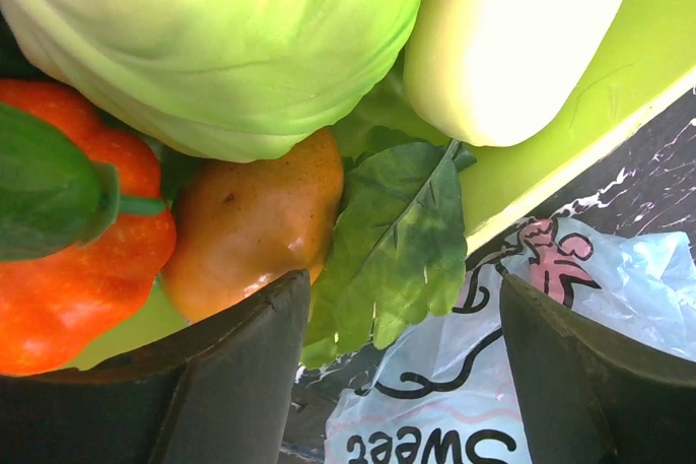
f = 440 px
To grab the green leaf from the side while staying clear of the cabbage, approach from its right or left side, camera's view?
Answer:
right
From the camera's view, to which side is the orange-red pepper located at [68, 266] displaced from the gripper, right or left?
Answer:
left
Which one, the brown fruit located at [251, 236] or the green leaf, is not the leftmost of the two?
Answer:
the green leaf
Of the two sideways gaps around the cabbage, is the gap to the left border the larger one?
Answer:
no
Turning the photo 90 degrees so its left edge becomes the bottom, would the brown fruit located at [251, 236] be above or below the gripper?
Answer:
below
